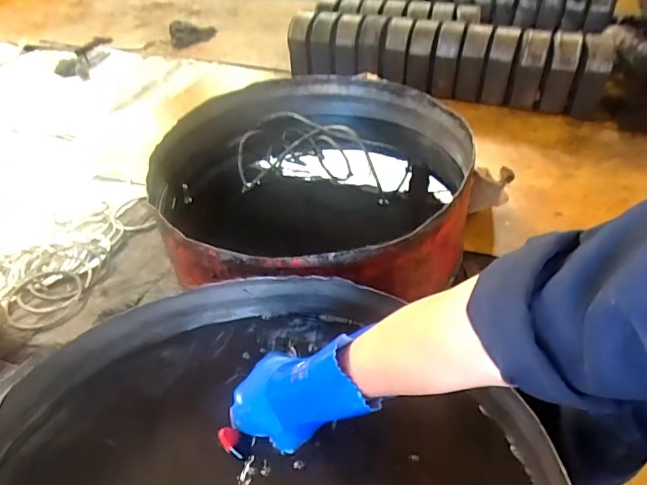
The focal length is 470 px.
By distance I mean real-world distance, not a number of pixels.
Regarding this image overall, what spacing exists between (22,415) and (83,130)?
60.81 inches

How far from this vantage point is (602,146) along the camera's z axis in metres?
1.362

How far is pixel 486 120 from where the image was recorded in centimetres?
151.3

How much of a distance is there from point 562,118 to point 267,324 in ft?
4.133

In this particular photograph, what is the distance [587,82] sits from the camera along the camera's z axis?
1401mm

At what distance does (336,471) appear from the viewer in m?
0.474

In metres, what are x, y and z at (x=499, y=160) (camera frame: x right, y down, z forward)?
(0.523, -0.242, 1.386)

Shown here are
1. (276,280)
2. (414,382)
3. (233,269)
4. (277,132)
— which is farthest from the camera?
(277,132)

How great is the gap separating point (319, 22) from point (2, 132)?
1.353 m

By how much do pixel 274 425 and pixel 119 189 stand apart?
1.164 meters

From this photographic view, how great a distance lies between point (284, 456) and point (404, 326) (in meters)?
0.218

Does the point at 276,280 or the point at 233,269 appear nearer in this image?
the point at 276,280

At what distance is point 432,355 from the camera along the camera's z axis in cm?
36.4

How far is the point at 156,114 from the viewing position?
1.821 meters

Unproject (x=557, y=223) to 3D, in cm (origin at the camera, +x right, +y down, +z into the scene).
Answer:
(57.8, -4.7, 115.6)

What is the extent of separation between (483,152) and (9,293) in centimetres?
131.9

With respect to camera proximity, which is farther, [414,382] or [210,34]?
[210,34]

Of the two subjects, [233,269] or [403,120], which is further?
[403,120]

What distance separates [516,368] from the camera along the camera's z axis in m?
0.290

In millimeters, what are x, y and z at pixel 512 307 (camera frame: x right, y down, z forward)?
(115, 40, 286)

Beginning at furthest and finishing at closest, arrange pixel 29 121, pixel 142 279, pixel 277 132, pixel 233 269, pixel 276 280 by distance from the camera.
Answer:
pixel 29 121 > pixel 142 279 > pixel 277 132 > pixel 233 269 > pixel 276 280

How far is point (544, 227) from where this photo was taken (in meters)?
1.158

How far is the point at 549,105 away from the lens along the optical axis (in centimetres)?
144.7
